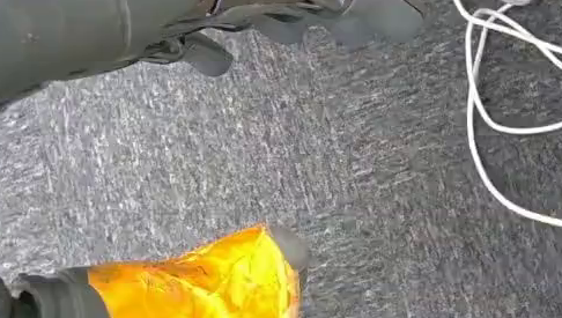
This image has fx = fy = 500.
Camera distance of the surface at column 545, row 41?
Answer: 62.4 cm
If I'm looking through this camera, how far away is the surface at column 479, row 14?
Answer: 64.9 cm
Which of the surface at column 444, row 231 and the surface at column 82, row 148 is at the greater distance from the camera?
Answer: The surface at column 82, row 148
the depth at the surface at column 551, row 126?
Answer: 60.0 cm
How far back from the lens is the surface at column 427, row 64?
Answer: 66.4 cm
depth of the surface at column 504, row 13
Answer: 64.4 cm
